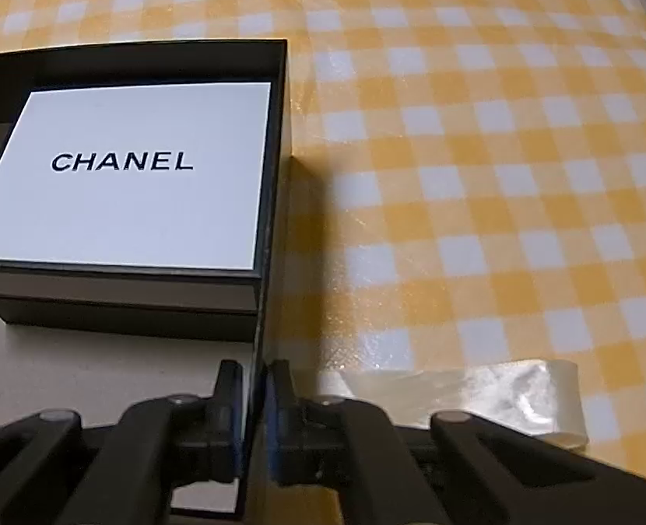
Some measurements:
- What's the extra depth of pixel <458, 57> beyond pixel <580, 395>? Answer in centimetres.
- About 8.8 centimeters.
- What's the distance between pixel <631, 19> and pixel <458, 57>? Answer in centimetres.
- About 15.2 centimeters.
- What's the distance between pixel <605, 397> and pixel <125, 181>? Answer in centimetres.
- About 20.1 centimeters.
